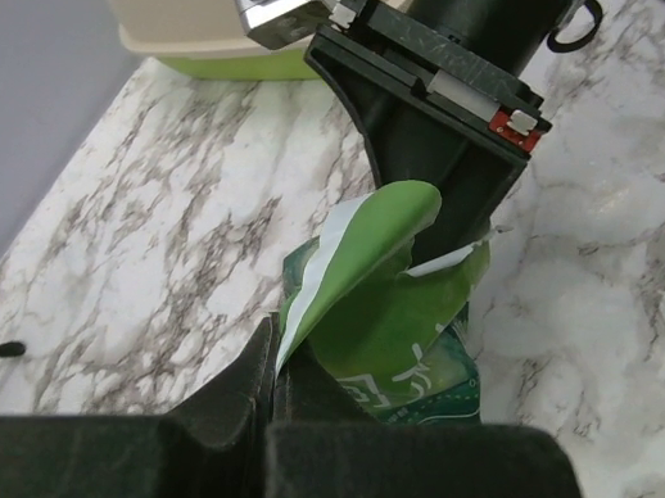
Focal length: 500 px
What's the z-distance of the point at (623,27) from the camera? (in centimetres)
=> ~41 cm.
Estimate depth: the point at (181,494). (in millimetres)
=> ~41 mm.
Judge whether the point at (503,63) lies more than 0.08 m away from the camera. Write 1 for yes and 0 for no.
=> 1
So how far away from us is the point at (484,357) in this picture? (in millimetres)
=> ~357 mm.
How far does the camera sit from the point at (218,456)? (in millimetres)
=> ~42 mm.
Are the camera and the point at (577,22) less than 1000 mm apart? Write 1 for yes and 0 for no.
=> 1
